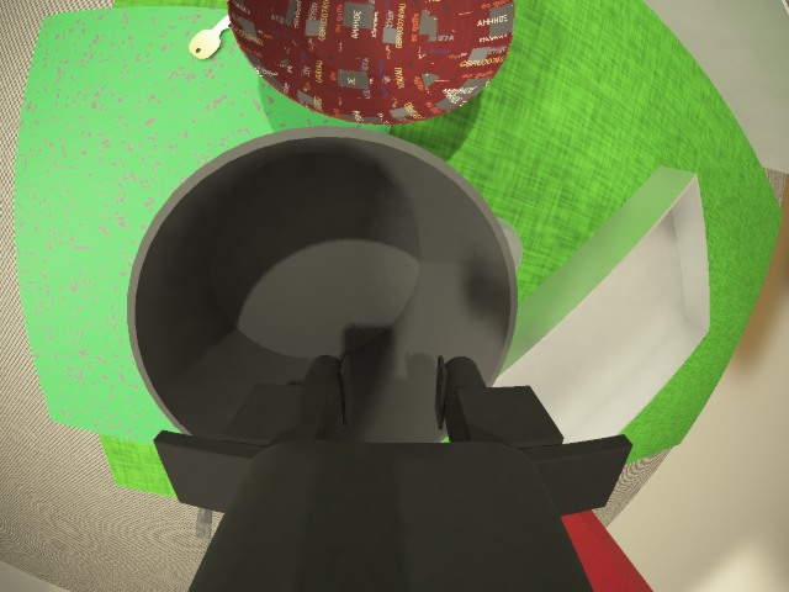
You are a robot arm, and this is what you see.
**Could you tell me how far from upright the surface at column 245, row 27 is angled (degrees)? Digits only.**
23

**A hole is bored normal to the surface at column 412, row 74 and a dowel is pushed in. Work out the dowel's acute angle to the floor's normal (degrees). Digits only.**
48

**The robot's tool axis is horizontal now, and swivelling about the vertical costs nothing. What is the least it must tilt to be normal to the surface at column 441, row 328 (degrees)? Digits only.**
2

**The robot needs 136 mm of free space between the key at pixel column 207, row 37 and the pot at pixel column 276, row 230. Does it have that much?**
no

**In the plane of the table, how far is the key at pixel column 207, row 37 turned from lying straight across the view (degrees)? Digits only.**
44

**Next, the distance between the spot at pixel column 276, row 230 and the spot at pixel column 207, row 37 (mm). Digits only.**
153

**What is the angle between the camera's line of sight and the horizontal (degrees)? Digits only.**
62

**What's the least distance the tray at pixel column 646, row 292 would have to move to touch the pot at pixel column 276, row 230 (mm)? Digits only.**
74

